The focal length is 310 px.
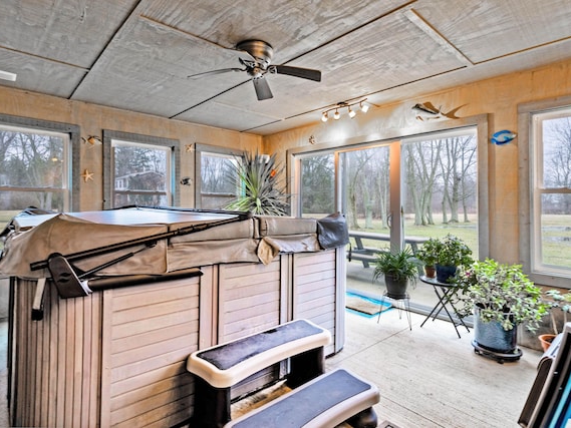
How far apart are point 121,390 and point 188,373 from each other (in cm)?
36

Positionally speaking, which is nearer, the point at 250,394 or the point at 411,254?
the point at 250,394

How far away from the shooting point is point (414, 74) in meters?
3.22

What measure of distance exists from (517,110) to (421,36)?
1.45 meters

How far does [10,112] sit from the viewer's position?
3.57 metres

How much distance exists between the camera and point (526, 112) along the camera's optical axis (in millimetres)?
3077

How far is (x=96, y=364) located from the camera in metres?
1.52

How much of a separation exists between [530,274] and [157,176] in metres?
4.95

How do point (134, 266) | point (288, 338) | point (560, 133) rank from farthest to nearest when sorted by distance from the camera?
point (560, 133)
point (288, 338)
point (134, 266)

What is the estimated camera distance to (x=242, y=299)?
2.10 metres

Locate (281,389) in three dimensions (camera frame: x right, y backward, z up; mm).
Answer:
(-31, -2252, -1281)

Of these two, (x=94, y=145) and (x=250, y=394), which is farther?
(x=94, y=145)

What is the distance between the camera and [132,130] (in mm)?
4499

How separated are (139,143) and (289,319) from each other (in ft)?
12.0

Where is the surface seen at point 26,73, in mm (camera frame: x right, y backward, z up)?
(-2696, -3155, 1462)

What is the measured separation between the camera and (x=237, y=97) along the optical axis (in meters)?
3.93

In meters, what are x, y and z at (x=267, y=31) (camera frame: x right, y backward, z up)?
(-0.14, -2.38, 1.41)

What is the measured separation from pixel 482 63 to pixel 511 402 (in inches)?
112

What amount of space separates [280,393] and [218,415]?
68 cm

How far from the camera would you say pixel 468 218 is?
12.3 feet

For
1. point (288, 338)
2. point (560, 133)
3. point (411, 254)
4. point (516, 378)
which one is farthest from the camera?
point (411, 254)

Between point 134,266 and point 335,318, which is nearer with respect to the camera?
point 134,266

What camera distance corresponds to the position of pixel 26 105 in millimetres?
3679
